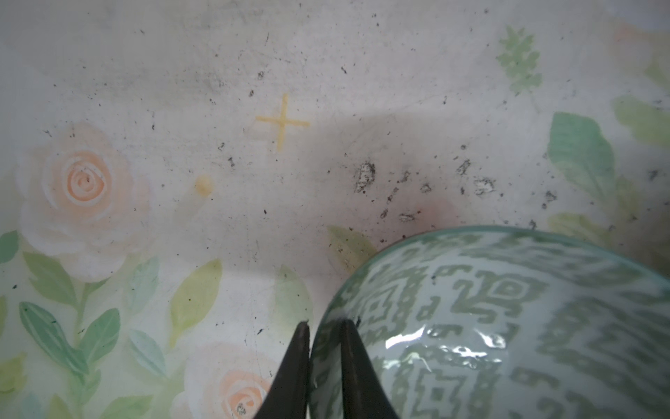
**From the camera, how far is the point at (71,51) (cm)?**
15.2cm

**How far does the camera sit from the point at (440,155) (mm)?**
139mm

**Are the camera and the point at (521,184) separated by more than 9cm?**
Yes

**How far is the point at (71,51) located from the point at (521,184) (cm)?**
29.2cm

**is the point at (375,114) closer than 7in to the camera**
Yes

